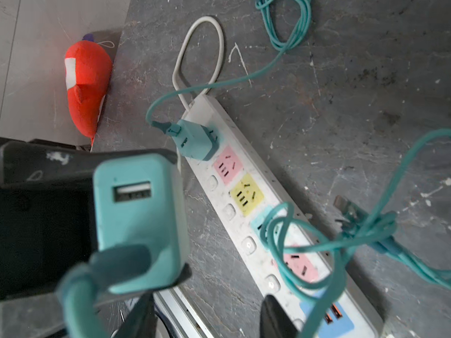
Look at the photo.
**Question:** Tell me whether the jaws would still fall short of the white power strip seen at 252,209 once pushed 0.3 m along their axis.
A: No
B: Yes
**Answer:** A: No

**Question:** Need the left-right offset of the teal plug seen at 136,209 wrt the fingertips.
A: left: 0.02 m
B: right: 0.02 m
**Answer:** A: left: 0.02 m

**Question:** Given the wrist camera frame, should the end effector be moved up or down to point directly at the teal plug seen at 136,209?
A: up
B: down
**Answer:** A: up

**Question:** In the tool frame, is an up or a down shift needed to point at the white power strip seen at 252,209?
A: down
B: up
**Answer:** A: down

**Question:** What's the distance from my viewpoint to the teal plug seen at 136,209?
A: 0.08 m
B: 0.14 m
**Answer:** A: 0.08 m

